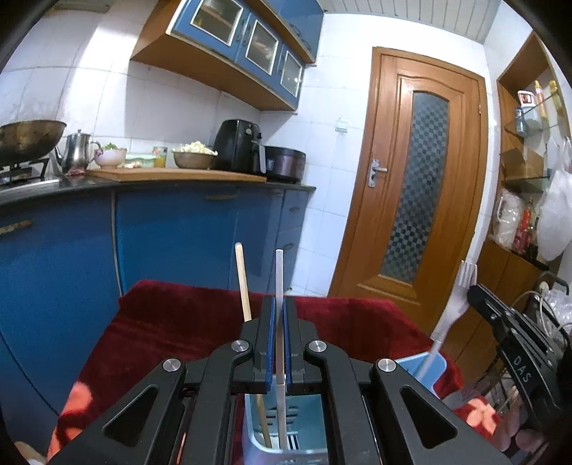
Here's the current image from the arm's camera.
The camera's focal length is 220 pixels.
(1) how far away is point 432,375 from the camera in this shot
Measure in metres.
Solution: I'd say 0.16 m.
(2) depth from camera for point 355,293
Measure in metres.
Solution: Its depth is about 1.47 m.
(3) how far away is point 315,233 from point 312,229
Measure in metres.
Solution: Just about 0.03 m.
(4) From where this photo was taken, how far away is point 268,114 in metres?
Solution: About 1.46 m from the camera.
